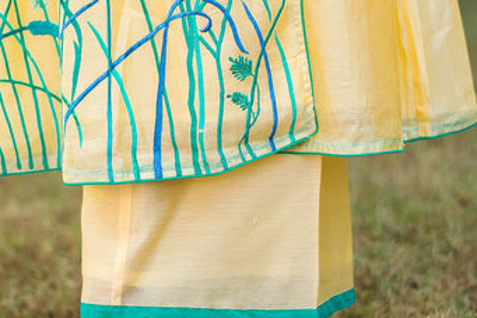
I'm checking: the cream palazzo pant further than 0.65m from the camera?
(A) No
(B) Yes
(B) Yes
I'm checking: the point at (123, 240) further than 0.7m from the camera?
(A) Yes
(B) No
(A) Yes
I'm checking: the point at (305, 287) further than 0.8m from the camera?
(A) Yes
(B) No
(A) Yes
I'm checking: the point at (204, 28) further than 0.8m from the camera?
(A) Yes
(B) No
(A) Yes
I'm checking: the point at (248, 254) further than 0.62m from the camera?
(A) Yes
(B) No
(A) Yes
